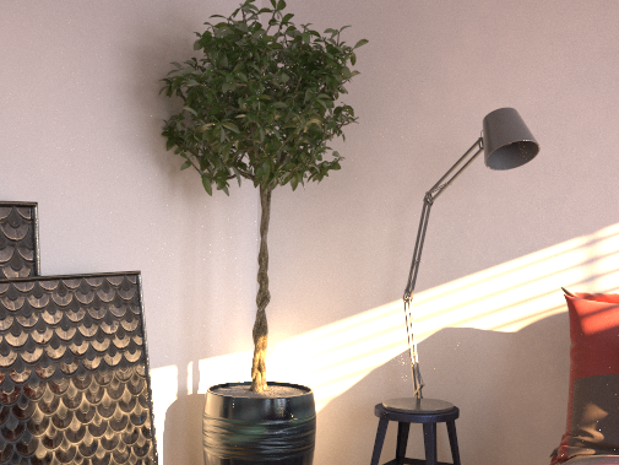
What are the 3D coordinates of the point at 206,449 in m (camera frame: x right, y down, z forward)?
(-0.39, 0.83, 4.12)

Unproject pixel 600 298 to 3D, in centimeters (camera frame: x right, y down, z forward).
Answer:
(106, 24, 391)

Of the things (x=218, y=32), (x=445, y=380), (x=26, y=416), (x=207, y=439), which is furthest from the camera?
(x=445, y=380)

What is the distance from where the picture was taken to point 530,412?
427cm

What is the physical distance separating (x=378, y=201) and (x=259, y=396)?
3.31ft

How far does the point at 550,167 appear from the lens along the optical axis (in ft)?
13.9

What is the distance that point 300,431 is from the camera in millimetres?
4069

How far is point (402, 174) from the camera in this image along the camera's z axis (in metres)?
4.53

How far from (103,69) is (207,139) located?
17.9 inches

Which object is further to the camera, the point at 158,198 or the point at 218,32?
the point at 158,198

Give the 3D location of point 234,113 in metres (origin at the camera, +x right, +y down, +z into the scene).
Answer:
(-0.27, -0.43, 4.04)

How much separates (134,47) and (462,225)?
4.76ft

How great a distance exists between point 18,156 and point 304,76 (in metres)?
1.07

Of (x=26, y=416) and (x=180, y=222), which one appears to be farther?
(x=180, y=222)

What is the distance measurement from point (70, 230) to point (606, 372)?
186 cm

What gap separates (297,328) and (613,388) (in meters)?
1.72

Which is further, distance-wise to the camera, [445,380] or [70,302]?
[445,380]

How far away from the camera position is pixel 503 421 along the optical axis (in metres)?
4.32

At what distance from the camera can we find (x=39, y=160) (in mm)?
3643

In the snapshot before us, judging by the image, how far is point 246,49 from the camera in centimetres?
384

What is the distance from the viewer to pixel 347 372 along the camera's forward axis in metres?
4.66

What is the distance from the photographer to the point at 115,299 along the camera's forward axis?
373 cm

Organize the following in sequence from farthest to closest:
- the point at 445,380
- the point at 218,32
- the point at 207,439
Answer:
the point at 445,380 → the point at 207,439 → the point at 218,32
